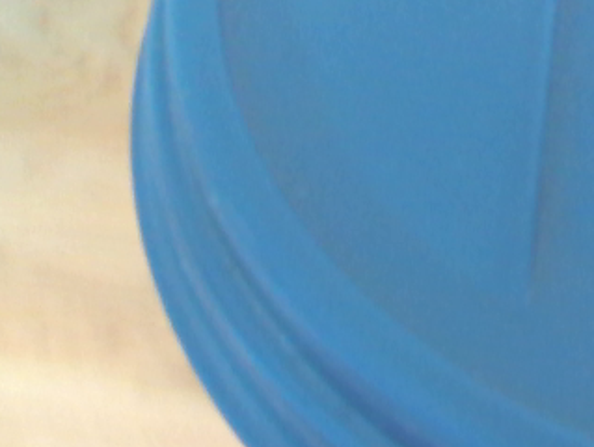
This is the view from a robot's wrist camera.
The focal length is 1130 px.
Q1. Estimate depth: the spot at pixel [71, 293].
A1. Depth: 47.8 cm.

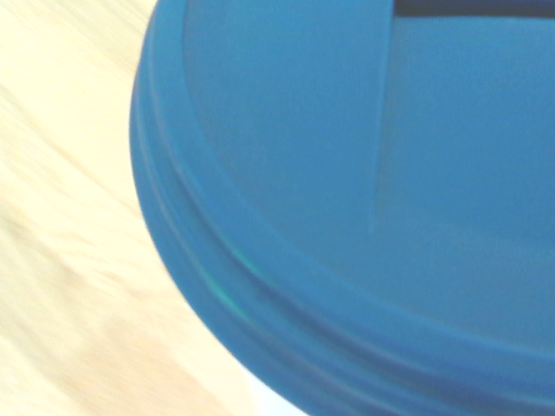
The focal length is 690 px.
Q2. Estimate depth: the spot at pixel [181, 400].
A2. Depth: 39.4 cm.

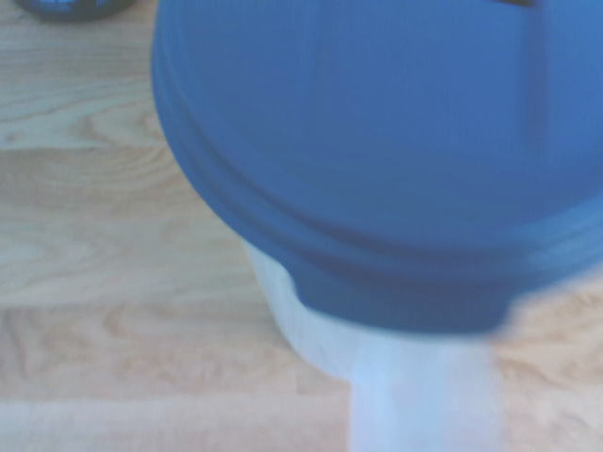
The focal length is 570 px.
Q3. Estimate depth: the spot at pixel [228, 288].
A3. Depth: 32.2 cm.

